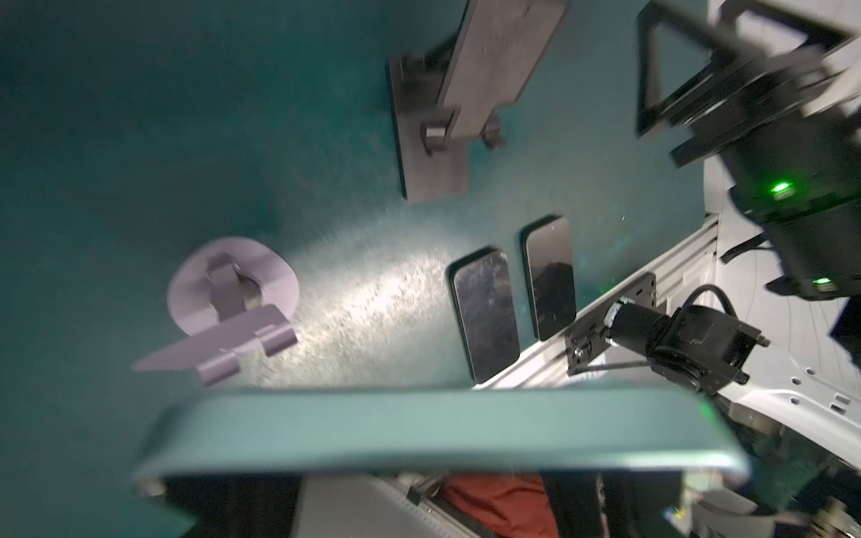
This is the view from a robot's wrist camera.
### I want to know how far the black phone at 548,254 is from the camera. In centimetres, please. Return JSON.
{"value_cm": 36.9}

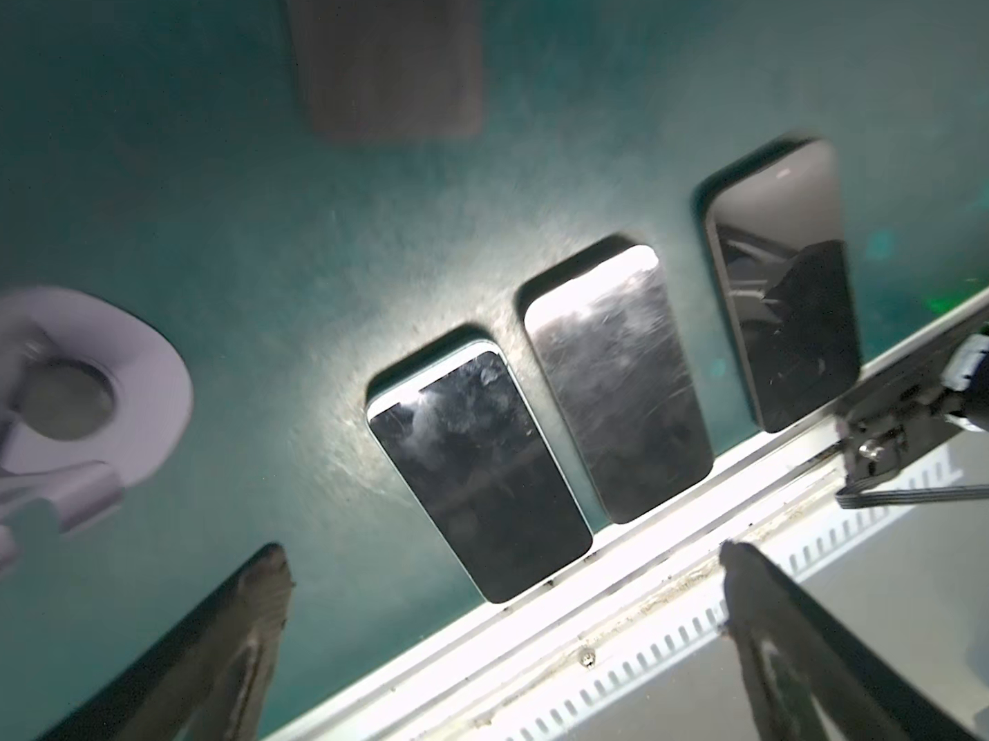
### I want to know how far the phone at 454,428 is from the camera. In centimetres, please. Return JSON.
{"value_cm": 23.1}

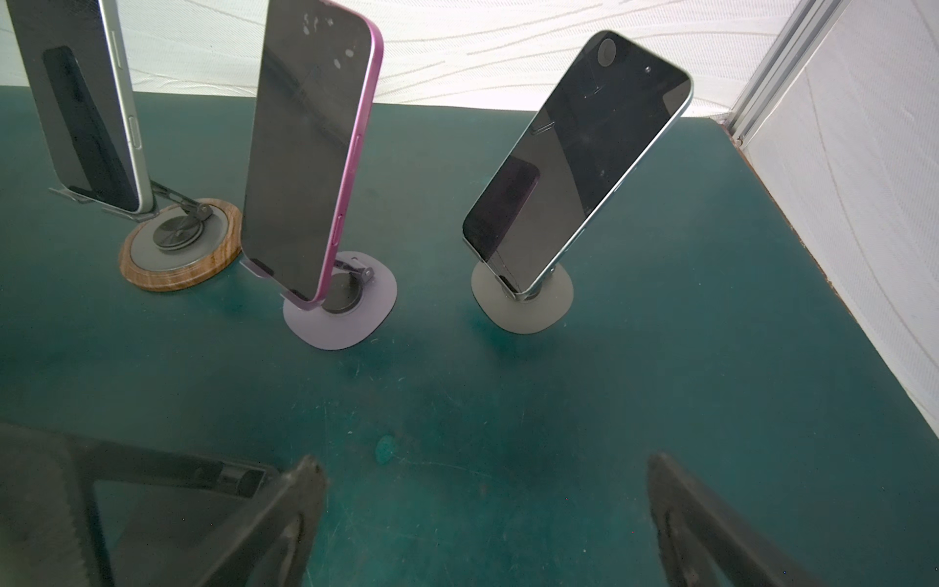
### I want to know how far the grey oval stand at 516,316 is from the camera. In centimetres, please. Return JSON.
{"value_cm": 26.4}

